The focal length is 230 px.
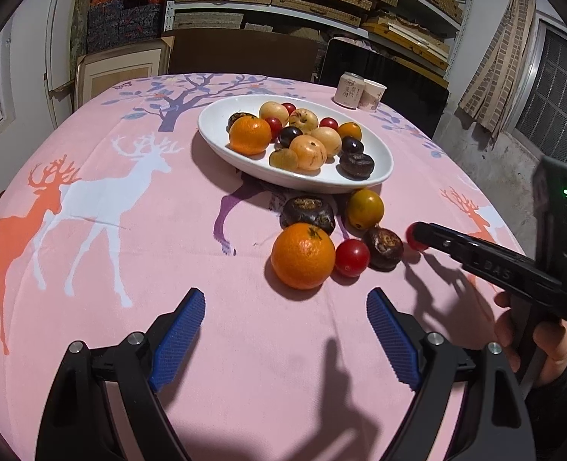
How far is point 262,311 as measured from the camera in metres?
0.148

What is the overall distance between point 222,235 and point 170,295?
0.065 meters

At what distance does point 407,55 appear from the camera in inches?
41.69

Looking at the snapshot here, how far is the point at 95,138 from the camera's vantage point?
9.10 inches

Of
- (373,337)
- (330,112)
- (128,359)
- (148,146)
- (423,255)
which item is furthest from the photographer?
(330,112)

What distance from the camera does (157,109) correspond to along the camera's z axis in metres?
0.319

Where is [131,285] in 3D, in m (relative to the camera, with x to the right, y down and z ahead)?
(-0.106, 0.038, 0.134)

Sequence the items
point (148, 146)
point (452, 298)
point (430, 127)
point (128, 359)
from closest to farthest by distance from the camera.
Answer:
point (128, 359)
point (452, 298)
point (148, 146)
point (430, 127)

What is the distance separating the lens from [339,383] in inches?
4.81

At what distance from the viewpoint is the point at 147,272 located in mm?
144

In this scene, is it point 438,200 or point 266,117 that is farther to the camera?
point 438,200

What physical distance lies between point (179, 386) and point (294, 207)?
0.160 meters

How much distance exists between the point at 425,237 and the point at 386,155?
15.1 centimetres

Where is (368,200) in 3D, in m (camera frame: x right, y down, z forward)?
(0.079, -0.028, 0.204)

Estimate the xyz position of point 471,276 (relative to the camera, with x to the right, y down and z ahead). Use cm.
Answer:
(22.9, 5.6, 21.2)

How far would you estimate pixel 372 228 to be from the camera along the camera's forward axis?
0.204 m

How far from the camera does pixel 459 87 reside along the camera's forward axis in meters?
1.118

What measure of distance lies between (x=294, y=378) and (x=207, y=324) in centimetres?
6.4

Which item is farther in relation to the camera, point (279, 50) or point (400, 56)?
point (400, 56)

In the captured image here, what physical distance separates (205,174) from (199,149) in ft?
0.170

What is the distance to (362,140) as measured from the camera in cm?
32.8

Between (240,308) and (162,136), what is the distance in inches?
9.92

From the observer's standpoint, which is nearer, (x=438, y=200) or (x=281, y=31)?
(x=438, y=200)
